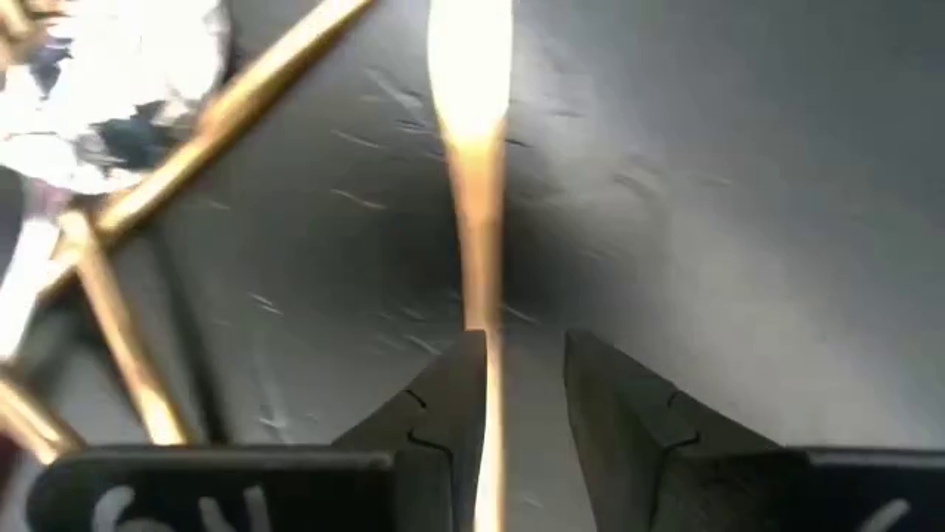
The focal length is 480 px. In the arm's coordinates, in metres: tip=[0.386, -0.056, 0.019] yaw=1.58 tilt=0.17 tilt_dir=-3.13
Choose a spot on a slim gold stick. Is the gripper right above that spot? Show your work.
Slim gold stick: at (158, 411)
Going straight down, the gripper lands at: (515, 322)
Error right in the image: about -0.095 m
Error up in the image: about -0.023 m
Image right, in the arm's axes = (cos(yaw), sin(yaw)) = (cos(1.58), sin(1.58)) = (-0.009, 1.000)
Image up, in the arm's axes = (-sin(yaw), cos(yaw)) = (-1.000, -0.009)
Move = error right * image right + error up * image up = -0.095 * (-0.009, 1.000) + (-0.023) * (-1.000, -0.009) = (0.024, -0.095) m
New position = tip + move = (0.386, -0.056) + (0.024, -0.095) = (0.410, -0.151) m
Distance to move = sqrt(0.024^2 + (-0.095)^2) = 0.098 m
Lined up (within 0.02 m)? 0.098 >= 0.02, so no
